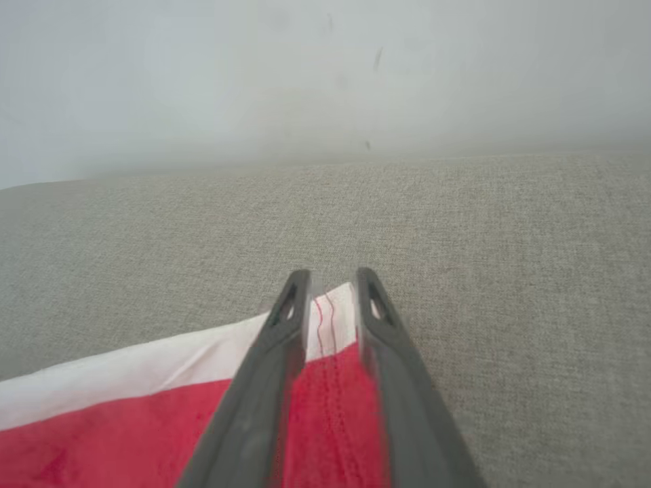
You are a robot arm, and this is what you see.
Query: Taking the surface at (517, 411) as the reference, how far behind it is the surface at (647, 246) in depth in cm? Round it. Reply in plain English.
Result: 2 centimetres farther.
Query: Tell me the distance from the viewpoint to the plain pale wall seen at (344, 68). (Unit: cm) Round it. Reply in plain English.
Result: Approximately 32 centimetres.
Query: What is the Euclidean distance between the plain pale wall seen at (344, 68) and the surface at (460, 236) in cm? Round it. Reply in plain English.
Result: My estimate is 24 centimetres.
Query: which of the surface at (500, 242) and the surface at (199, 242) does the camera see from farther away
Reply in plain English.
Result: It would be the surface at (199, 242).
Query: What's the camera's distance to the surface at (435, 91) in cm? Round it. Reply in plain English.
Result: I'd estimate 31 centimetres.
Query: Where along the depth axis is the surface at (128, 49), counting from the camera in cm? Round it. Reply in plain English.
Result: 37 centimetres from the camera.
